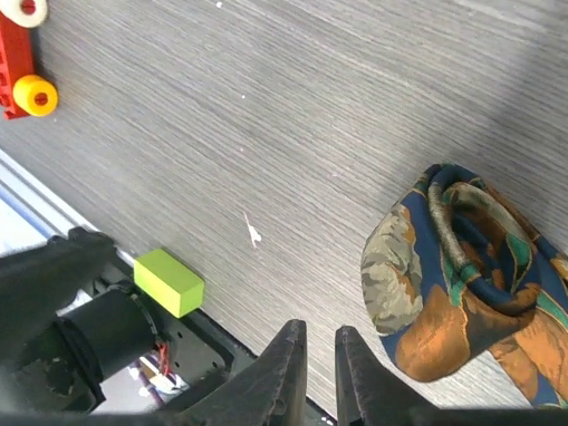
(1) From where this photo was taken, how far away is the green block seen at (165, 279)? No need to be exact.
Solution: The camera is 14 in from the green block seen at (165, 279).
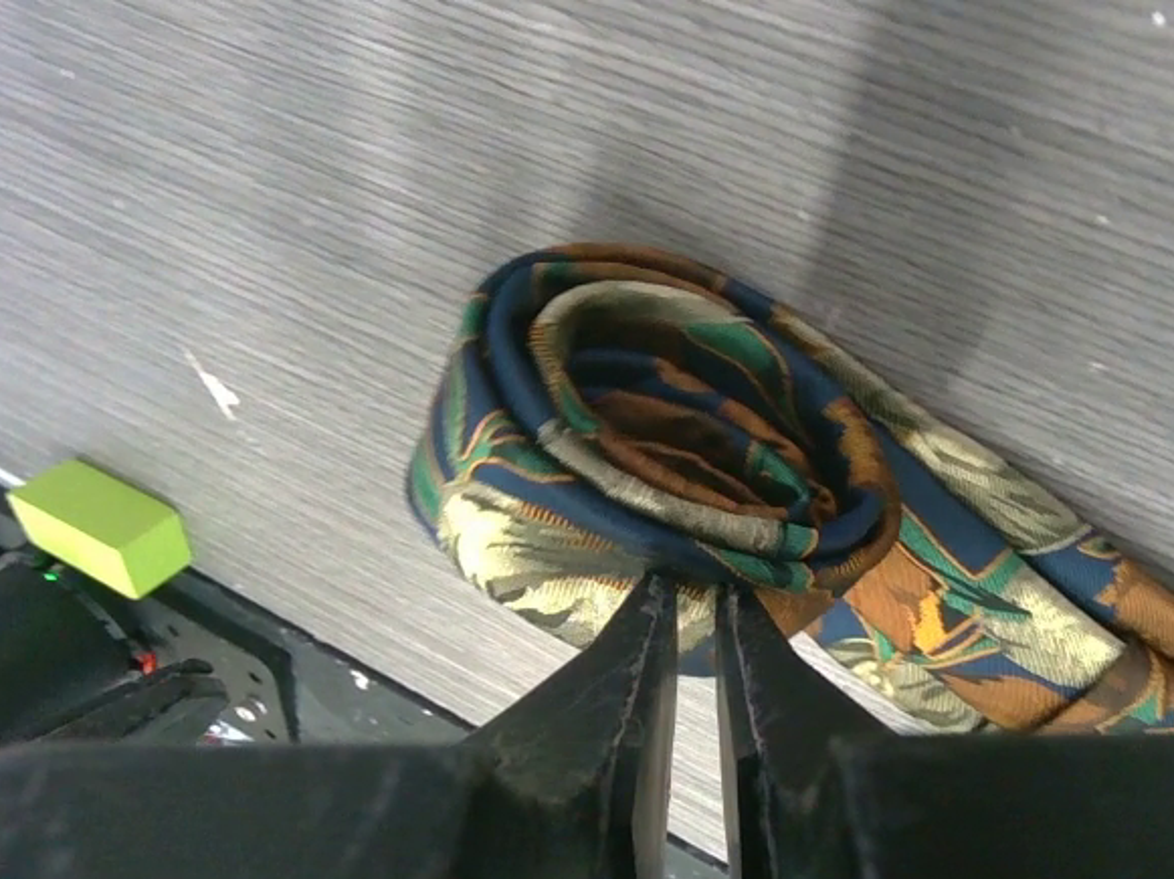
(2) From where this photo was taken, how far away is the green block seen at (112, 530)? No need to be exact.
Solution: The camera is 11 in from the green block seen at (112, 530).
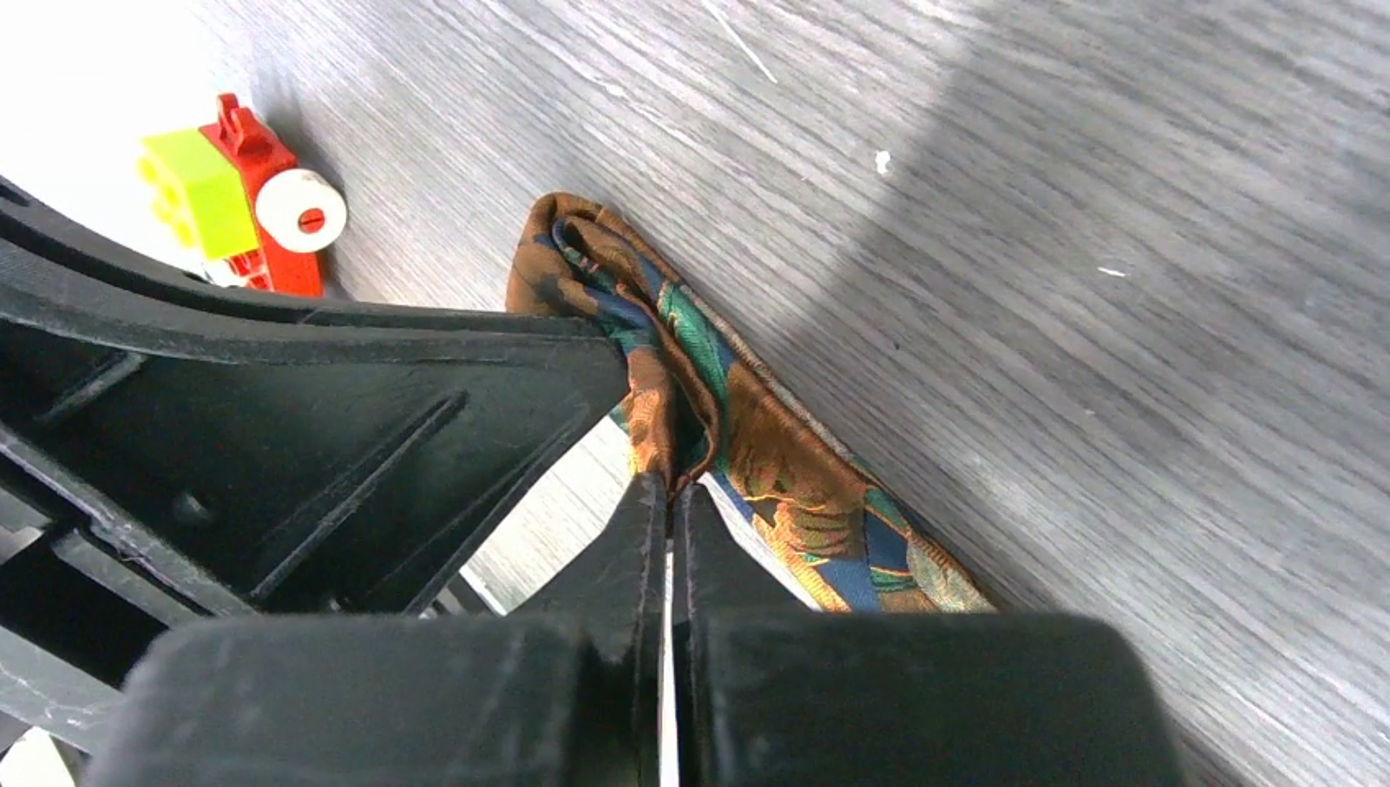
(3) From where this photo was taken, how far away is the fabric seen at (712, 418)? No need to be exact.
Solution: The camera is 6 in from the fabric seen at (712, 418).
